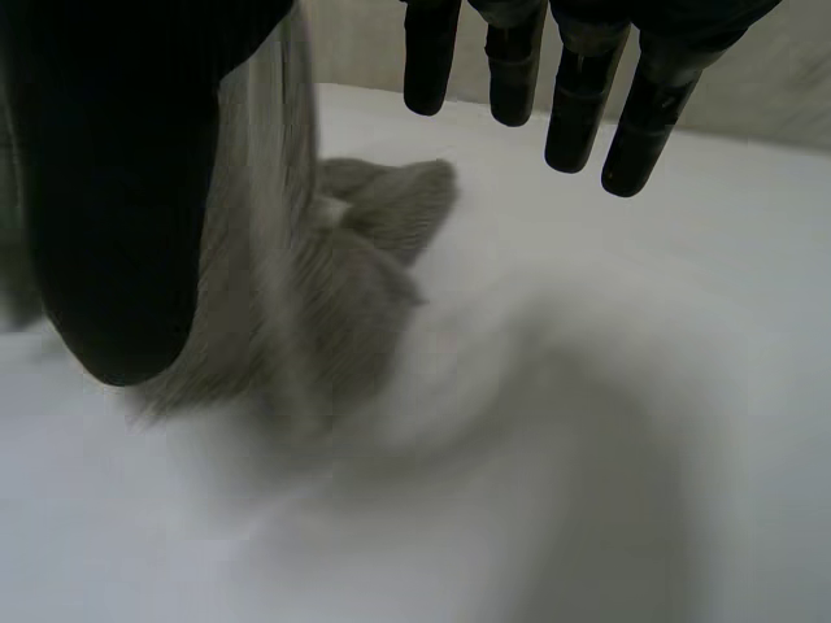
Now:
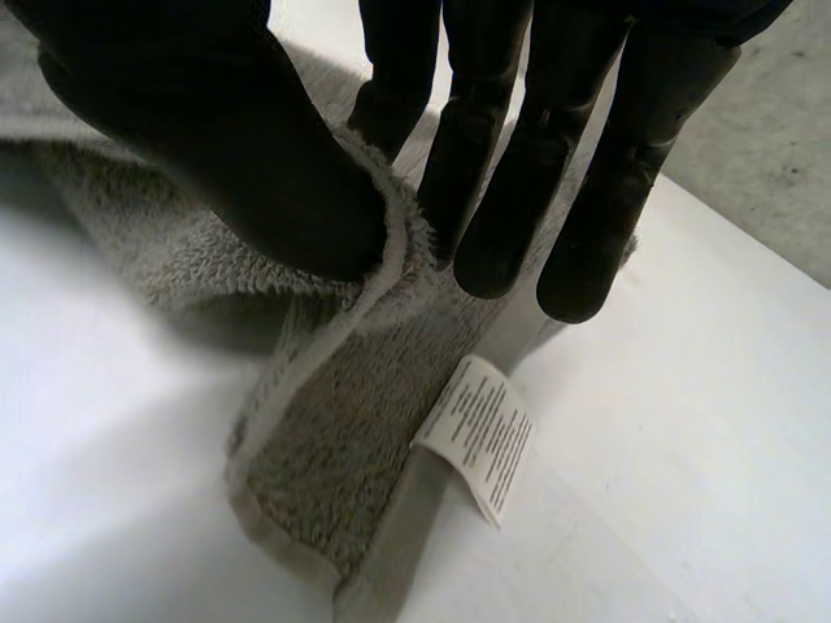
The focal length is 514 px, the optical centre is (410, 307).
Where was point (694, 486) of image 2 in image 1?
out of view
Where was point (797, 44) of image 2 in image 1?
out of view
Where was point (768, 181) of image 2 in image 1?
[789, 89]
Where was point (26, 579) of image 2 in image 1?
out of view
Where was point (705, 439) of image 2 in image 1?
out of view
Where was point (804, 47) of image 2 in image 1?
out of view
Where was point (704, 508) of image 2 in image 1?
out of view
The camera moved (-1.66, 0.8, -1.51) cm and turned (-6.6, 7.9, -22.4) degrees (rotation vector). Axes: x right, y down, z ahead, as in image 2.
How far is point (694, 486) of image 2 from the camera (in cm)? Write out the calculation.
Same point in image 1: out of view, so can't triangulate
Depth by eye ≈ 21.3 cm
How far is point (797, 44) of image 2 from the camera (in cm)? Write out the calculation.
Same point in image 1: out of view, so can't triangulate
Depth by eye ≈ 52.3 cm
